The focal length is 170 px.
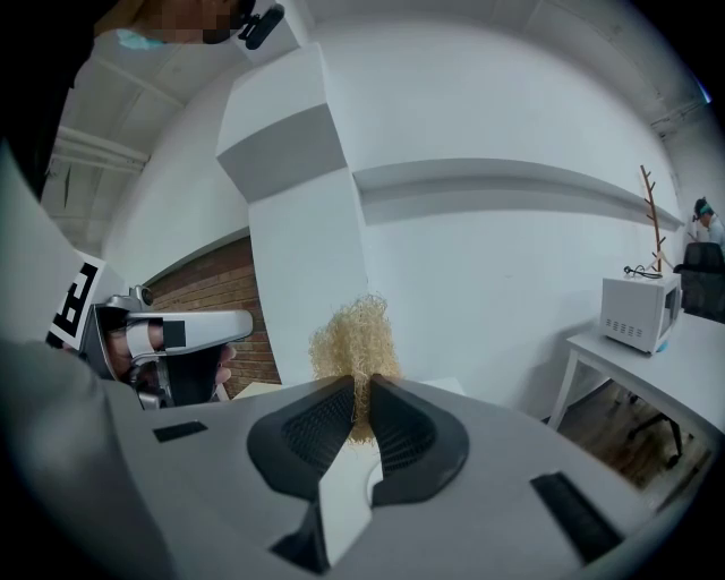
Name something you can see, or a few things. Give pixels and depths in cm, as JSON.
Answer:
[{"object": "scrubber", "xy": [352, 340], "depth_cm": 11.1}]

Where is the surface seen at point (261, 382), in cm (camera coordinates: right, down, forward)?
(-54.5, 48.9, 76.3)

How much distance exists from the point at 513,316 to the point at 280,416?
0.807m

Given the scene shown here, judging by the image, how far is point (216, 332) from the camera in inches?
4.09

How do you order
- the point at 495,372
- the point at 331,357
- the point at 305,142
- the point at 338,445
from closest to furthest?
the point at 338,445
the point at 331,357
the point at 305,142
the point at 495,372

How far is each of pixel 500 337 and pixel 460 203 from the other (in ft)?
1.783

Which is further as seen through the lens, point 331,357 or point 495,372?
point 495,372

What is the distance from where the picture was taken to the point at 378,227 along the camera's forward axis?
1.944 feet

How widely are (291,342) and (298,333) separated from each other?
1.81 inches

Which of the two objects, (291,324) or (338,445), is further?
(291,324)

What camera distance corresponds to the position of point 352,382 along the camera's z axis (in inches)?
3.99

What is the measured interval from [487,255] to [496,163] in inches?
12.86

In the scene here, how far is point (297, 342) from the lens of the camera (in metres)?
0.531

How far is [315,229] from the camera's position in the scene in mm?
478

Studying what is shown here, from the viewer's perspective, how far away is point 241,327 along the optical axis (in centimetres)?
12.1

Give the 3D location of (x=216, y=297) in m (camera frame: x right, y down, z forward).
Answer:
(-0.793, 0.040, 0.757)

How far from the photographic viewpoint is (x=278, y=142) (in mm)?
356

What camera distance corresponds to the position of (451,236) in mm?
559
